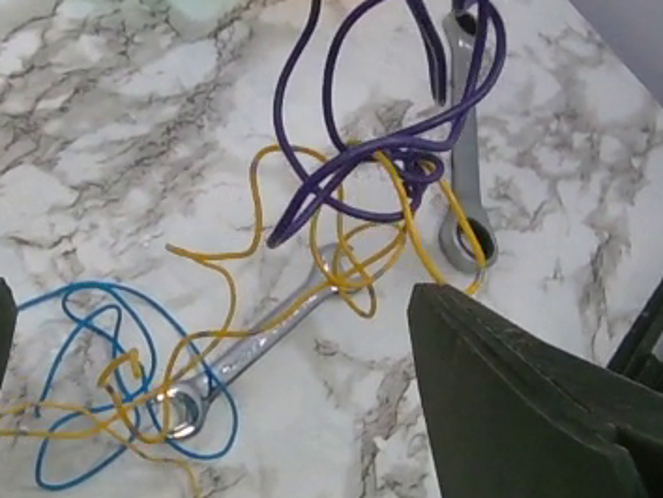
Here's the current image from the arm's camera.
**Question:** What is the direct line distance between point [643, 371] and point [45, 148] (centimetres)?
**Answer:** About 39.3 centimetres, straight-line.

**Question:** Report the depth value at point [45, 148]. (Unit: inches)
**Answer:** Around 12.9 inches.

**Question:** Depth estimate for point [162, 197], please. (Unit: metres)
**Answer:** Point [162, 197] sits about 0.351 metres away.

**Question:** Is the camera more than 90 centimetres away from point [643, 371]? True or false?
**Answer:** false

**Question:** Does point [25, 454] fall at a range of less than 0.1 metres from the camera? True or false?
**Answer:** false

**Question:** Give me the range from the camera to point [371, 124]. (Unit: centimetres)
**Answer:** Close to 46.2 centimetres.

